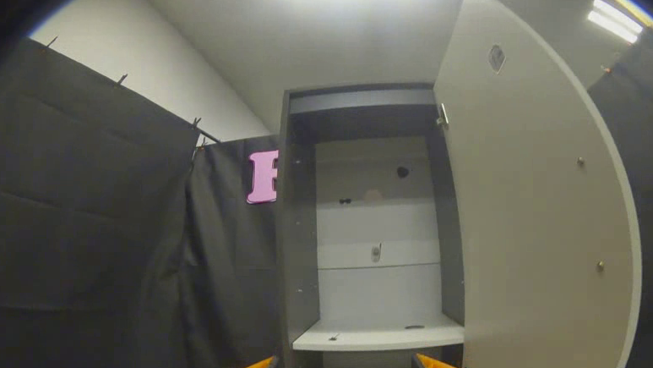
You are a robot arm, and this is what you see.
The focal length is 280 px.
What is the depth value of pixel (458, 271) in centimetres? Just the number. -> 54.0
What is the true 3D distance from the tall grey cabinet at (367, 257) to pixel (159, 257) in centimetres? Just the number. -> 84.9
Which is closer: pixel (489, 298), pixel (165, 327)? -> pixel (489, 298)
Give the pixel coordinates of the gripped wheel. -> Gripped wheel not visible
